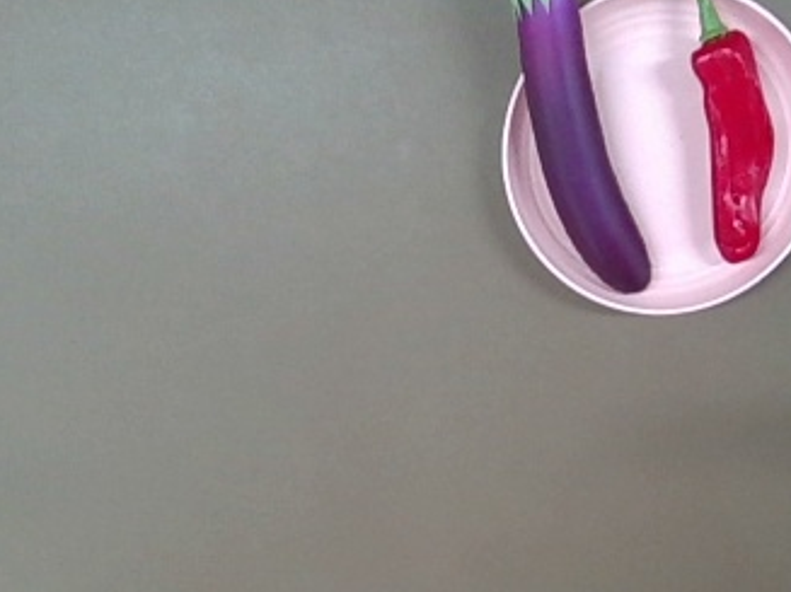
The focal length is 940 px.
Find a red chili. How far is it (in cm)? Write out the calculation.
Pixel: (736, 143)
Opposite edges: (717, 9), (754, 251)
Span in the image = √((754 - 717)² + (251 - 9)²) = 245 px
Real span ≈ 14.3 cm
Distance from the camera = focal length · real span / span in the image = 940 · 14.3 / 245 = 54.9 cm
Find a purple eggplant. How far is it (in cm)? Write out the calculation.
Pixel: (572, 122)
Opposite edges: (524, 89), (588, 73)
Span in the image = √((588 - 524)² + (89 - 73)²) = 66 px
Real span ≈ 3.7 cm
Distance from the camera = focal length · real span / span in the image = 940 · 3.7 / 66 = 52.7 cm
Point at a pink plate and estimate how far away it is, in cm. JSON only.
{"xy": [656, 134], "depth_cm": 58.5}
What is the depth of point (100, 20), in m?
0.59
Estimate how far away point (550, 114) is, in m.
0.54
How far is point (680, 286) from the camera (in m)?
0.60
